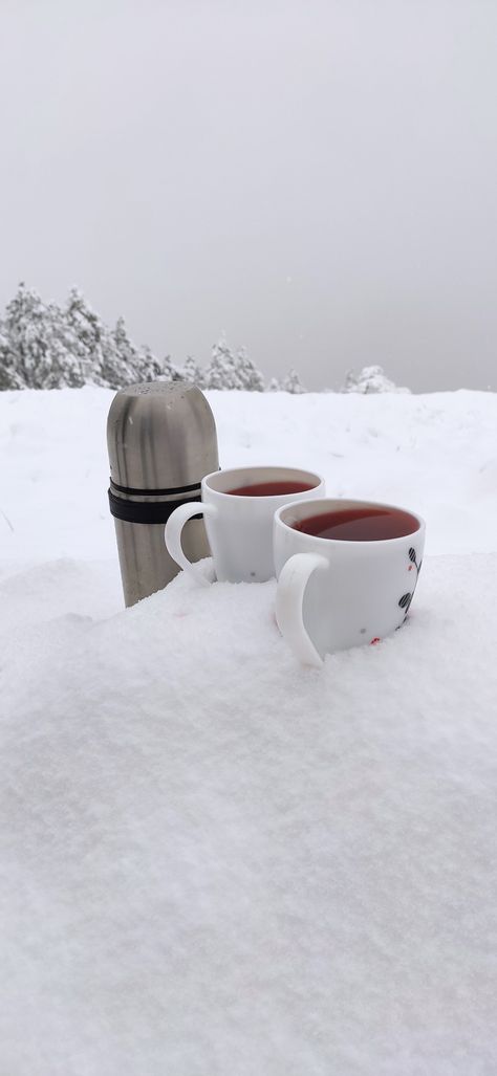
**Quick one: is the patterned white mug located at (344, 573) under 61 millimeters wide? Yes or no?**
No.

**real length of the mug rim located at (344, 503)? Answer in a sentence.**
A ruler laid along the mug rim located at (344, 503) would read about 94 millimeters.

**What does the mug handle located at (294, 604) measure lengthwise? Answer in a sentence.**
The longest side of the mug handle located at (294, 604) is approximately 58 millimeters.

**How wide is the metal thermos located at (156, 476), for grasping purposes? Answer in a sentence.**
The real width of the metal thermos located at (156, 476) is roughly 84 millimeters.

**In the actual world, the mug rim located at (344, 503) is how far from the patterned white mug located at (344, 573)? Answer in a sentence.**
The mug rim located at (344, 503) and the patterned white mug located at (344, 573) are 90 millimeters apart.

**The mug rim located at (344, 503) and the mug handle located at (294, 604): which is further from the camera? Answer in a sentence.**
Seen from the camera, of the mug rim located at (344, 503) and the mug handle located at (294, 604) the further one is the mug rim.

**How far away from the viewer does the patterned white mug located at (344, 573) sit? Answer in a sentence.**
From where the picture was taken, the patterned white mug located at (344, 573) is about 499 millimeters away.

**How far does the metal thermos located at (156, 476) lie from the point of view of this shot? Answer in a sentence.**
The metal thermos located at (156, 476) has a depth from the camera of 729 millimeters.

